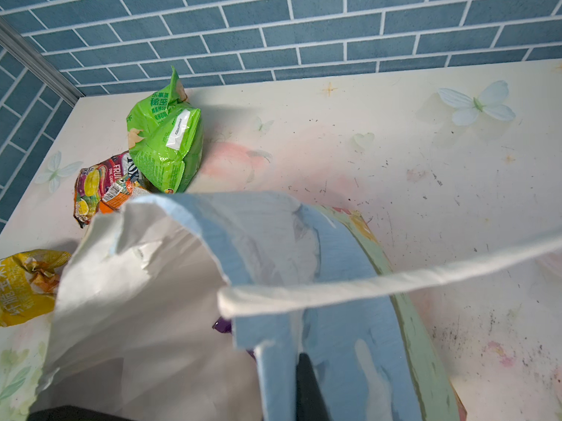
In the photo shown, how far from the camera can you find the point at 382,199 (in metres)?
0.381

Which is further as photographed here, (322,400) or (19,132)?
(19,132)

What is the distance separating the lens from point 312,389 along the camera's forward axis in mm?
73

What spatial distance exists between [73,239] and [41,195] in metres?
0.166

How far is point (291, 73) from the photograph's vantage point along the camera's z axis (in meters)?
0.550

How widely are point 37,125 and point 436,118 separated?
0.878 m

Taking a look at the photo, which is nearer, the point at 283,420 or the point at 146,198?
the point at 283,420

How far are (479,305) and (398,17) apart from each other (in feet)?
1.421

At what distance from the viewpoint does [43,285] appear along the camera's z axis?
388mm

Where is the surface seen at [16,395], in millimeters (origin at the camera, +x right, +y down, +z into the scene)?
(-396, 258, 376)

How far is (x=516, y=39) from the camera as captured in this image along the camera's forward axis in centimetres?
42.3

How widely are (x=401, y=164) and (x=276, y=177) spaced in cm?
20.6

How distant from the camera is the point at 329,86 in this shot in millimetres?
504

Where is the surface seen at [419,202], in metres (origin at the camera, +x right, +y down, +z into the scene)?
(0.206, -0.011, 0.366)

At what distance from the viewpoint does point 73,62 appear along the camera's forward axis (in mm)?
627

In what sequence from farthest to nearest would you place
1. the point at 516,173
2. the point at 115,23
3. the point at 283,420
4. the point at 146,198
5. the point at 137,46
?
the point at 137,46, the point at 115,23, the point at 516,173, the point at 146,198, the point at 283,420

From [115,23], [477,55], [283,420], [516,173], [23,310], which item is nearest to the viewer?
[283,420]

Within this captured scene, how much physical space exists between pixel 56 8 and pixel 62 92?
21.5cm

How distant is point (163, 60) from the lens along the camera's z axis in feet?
1.892

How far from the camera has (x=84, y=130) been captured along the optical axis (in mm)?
619

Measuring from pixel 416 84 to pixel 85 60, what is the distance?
730mm

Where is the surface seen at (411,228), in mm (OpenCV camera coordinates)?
(188, 25, 352)
